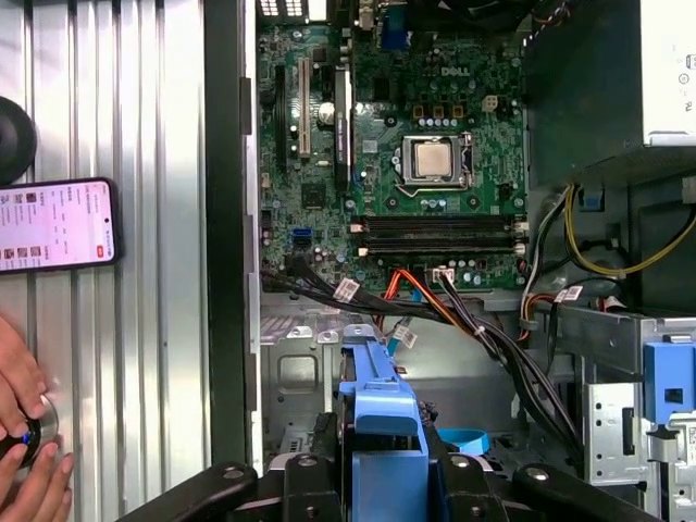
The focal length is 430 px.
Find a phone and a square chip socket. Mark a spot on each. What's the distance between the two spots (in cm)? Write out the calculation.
Phone: at (57, 223), depth ≈ 38.3 cm
Square chip socket: at (433, 160), depth ≈ 39.1 cm
Offset across the image ≈ 34.4 cm
Depth offset = 39.1 - 38.3 = 0.8 cm
Total distance = sqrt(offset across the image^2 + depth offset^2) = sqrt(34.4^2 + 0.8^2) = 34.4 cm
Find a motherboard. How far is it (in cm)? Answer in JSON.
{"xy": [393, 154], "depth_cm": 39.4}
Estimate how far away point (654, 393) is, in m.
0.247
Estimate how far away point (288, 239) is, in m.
0.388
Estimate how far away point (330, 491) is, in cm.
9.6
